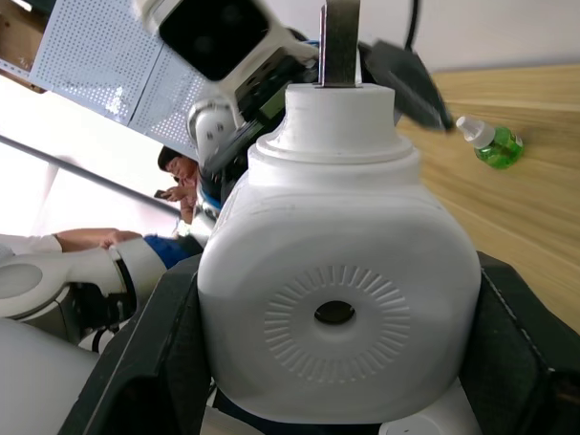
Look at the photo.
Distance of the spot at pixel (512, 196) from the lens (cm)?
40.4 cm.
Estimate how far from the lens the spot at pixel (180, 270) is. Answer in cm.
8.4 cm.
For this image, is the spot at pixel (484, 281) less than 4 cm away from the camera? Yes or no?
No.
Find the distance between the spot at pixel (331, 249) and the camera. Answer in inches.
2.7 in.
